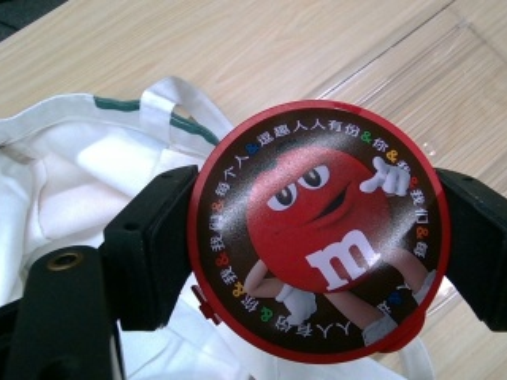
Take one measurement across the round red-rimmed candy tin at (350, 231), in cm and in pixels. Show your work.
Physical size ≈ 6.2 cm
Endpoints: (189, 231), (447, 231)
Apparent size = 447 - 189 = 258 px
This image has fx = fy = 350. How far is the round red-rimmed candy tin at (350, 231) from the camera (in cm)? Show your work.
Depth = focal length × physical size / apparent size = 350 × 6.2 / 258 = 8.4 cm
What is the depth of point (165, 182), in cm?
9.0
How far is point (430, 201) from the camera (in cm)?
8.4
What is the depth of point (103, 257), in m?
0.07
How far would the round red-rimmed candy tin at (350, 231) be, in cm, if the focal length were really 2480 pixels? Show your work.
Depth = focal length × physical size / apparent size = 2480 × 6.2 / 258 = 59.6 cm
